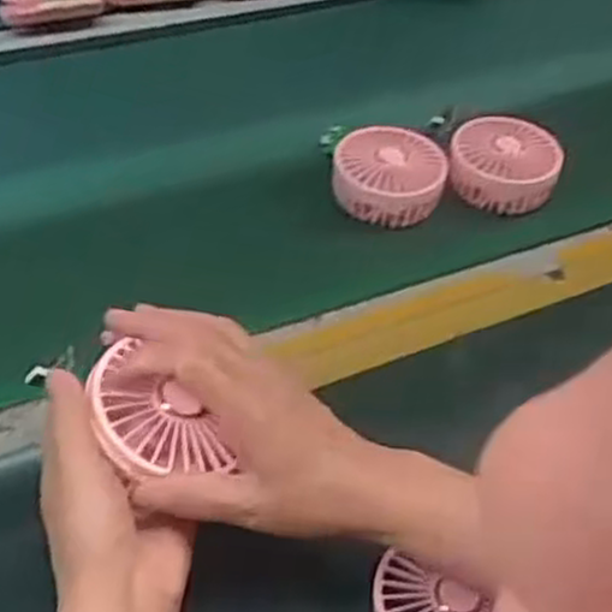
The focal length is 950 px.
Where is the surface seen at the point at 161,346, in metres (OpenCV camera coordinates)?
(-0.071, 0.020, 0.469)

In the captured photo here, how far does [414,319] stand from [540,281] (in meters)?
0.107

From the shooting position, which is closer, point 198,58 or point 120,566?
point 120,566

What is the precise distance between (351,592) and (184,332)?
6.99 inches

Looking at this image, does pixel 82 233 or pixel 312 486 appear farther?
pixel 82 233

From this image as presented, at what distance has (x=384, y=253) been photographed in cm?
76.0

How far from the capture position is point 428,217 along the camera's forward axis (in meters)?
0.731

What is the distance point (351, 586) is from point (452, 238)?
1.067 ft

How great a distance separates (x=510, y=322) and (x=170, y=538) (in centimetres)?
31.0

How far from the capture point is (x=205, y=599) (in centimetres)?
51.5

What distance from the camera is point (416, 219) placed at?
735 millimetres

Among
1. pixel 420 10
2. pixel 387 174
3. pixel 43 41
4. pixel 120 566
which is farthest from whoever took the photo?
pixel 420 10

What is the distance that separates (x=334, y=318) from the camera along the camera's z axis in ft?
2.181

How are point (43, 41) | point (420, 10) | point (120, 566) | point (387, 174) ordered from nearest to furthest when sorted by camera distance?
point (120, 566), point (387, 174), point (43, 41), point (420, 10)

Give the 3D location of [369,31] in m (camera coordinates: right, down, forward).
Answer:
(0.066, -0.283, 0.976)

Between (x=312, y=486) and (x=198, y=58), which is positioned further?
(x=198, y=58)

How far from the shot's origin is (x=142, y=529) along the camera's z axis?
0.465 m

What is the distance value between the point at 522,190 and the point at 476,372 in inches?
7.67

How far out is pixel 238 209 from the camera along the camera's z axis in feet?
2.453

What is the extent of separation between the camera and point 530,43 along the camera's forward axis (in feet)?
3.429

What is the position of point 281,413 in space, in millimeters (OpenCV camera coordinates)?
(-11, 51, 458)

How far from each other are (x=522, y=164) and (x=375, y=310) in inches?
7.46

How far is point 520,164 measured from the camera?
2.451 ft
